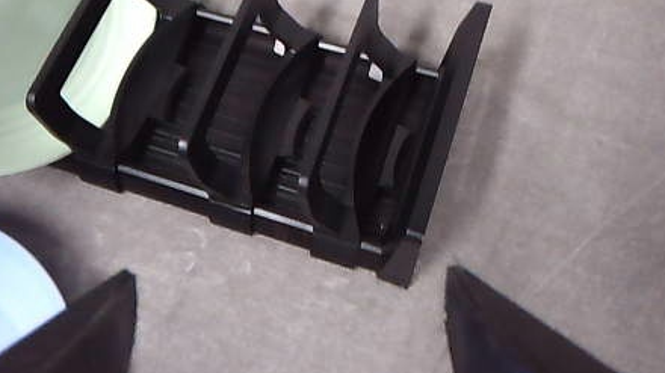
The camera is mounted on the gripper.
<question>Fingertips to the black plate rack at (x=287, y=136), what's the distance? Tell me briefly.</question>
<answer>Roughly 9.2 inches.</answer>
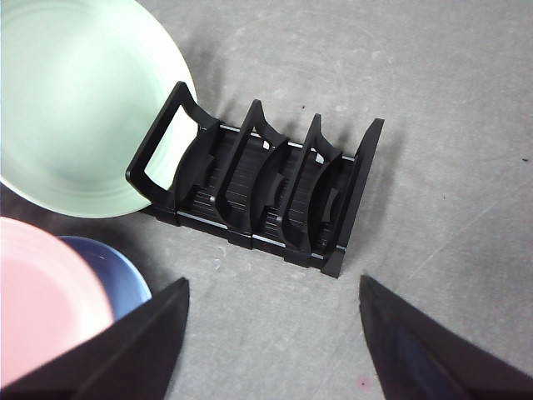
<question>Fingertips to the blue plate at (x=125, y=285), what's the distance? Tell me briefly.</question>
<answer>Roughly 9.8 inches.</answer>
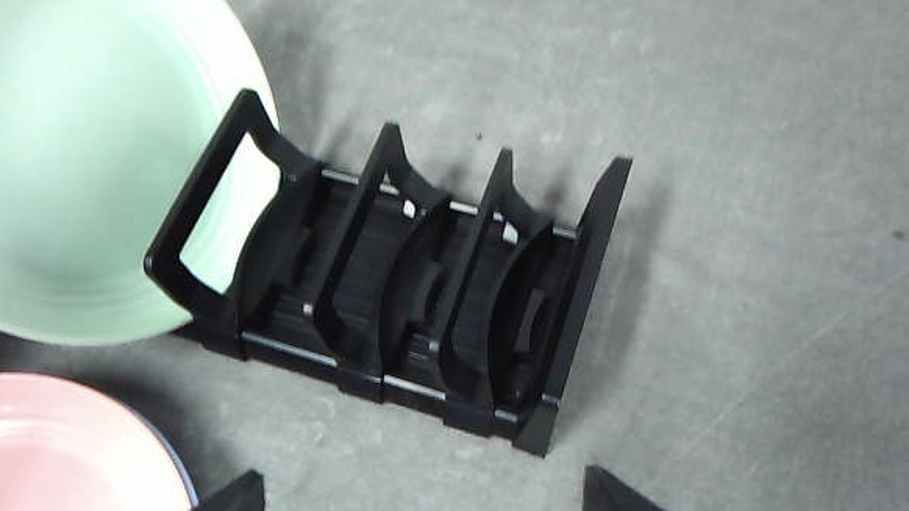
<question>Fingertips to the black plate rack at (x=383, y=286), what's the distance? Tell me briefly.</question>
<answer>Roughly 8.5 inches.</answer>
